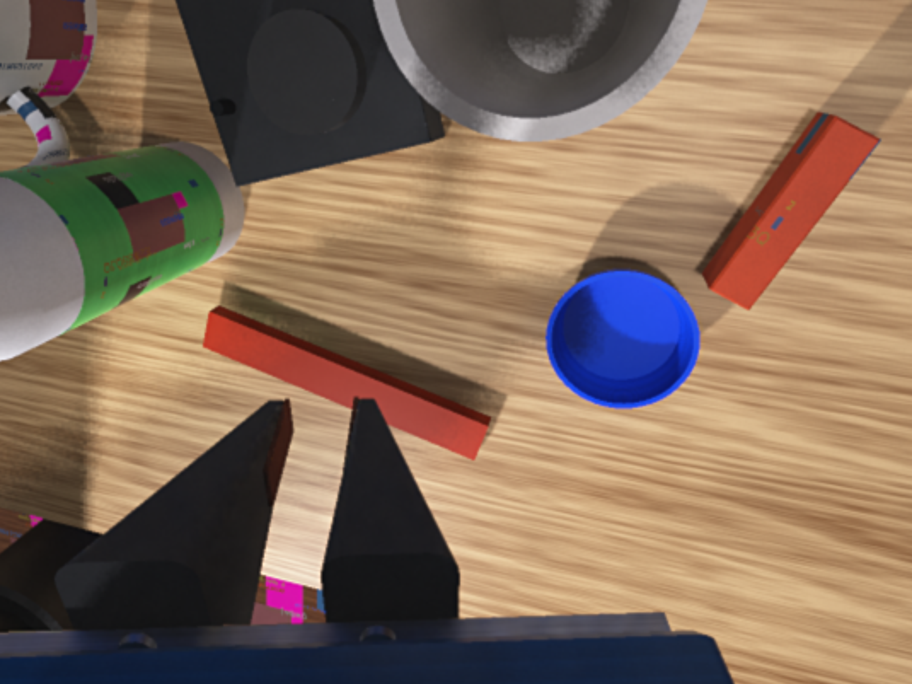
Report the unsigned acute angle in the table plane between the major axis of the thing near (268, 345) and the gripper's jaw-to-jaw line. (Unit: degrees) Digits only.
18

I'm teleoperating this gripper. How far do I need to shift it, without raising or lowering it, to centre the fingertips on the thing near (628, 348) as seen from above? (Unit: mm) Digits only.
72

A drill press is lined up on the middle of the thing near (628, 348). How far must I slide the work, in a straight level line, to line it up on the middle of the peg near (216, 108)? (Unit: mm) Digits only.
157

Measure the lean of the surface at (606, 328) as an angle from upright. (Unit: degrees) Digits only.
90

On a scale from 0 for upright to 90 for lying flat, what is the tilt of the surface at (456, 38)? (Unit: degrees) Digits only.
5

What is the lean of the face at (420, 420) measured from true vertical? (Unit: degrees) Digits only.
90

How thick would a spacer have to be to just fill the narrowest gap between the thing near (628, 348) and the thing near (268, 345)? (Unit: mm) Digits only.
40

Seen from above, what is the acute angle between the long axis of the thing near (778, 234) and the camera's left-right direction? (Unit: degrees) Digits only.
63

